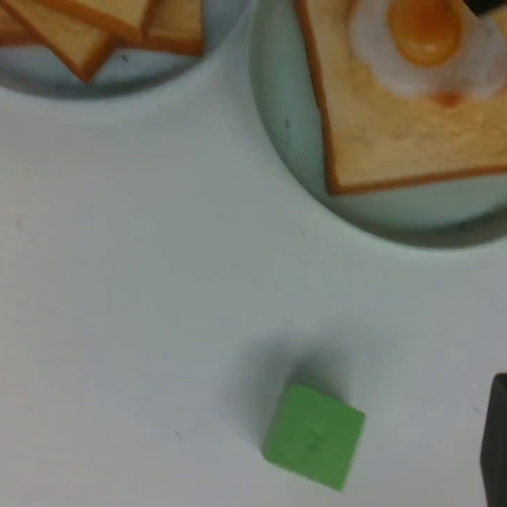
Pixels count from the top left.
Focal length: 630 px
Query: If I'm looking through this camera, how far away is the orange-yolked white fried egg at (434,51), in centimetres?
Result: approx. 32 cm
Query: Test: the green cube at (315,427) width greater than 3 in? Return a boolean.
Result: false
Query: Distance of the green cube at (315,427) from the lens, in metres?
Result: approx. 0.27 m
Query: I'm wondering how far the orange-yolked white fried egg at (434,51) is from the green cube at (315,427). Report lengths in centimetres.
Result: approx. 20 cm
